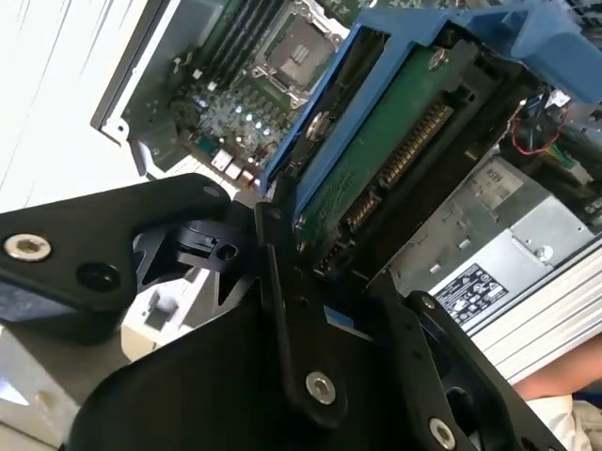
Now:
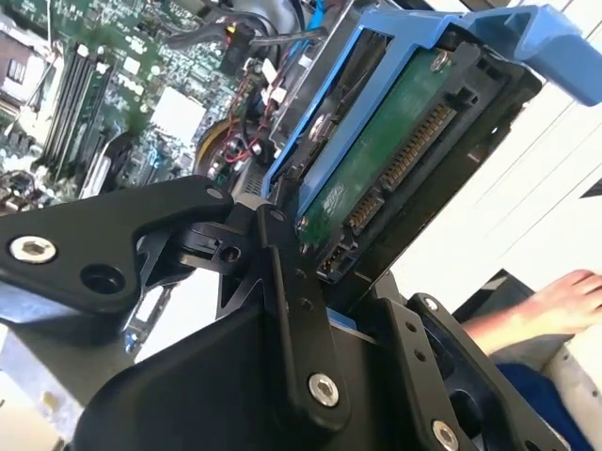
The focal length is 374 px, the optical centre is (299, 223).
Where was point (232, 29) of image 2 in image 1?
hidden
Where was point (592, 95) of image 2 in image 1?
moved
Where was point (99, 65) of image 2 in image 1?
hidden
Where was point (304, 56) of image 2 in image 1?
out of view
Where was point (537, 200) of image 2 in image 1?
out of view
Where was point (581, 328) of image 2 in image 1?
out of view
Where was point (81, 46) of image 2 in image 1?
hidden
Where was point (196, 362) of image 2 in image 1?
on the gripper
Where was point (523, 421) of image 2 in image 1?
on the gripper
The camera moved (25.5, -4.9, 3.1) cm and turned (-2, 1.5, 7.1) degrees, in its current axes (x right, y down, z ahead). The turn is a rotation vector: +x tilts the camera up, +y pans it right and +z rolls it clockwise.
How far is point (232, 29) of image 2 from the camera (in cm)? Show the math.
Match in image 1: hidden, so can't triangulate
Depth ≈ 36.1 cm
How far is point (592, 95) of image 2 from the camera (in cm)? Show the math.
Match in image 1: it moved, so can't triangulate
Depth ≈ 8.0 cm
